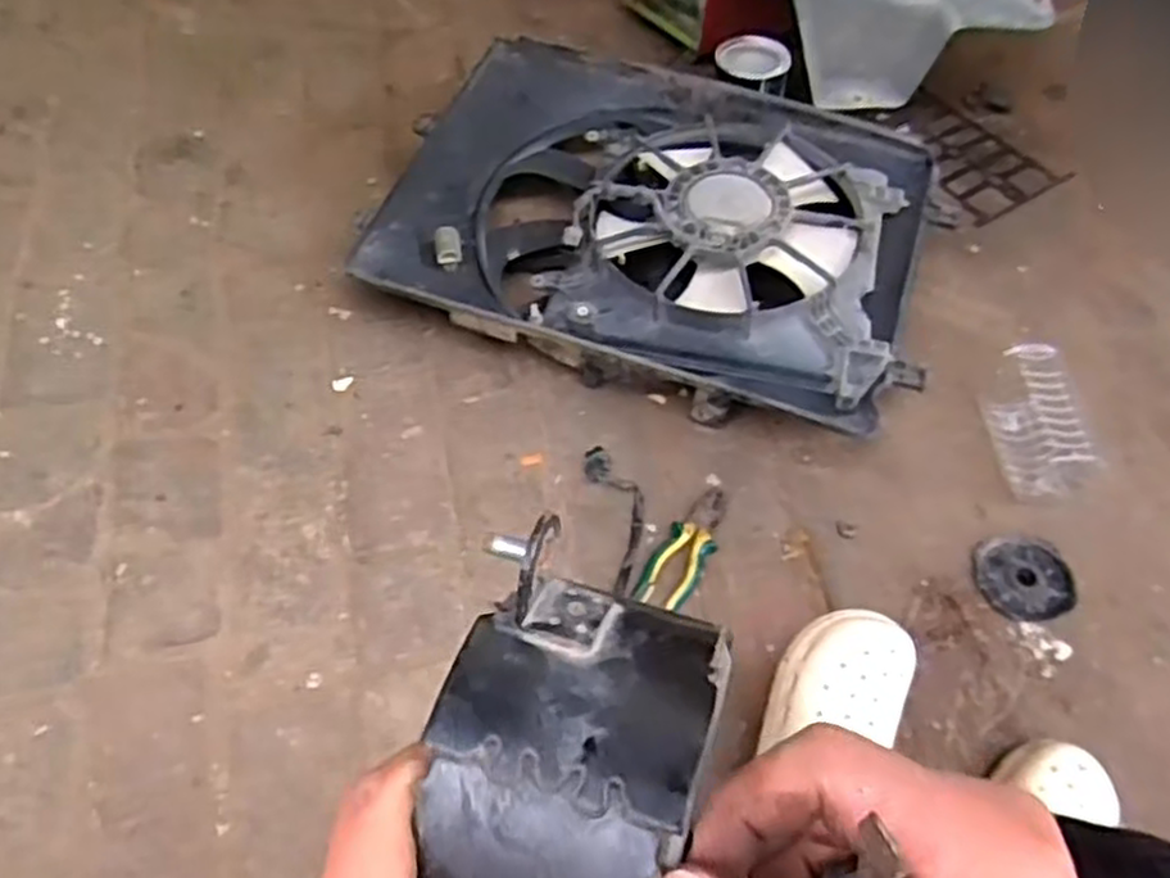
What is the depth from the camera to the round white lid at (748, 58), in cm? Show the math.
Opposite edges: (714, 58), (791, 58)
True span across the view: about 11.0 cm
Span in pixels = 791 - 714 = 77 px
Focal length: about 920 px
Depth = focal length * true span / span in pixels = 920 * 11.0 / 77 = 131.4 cm
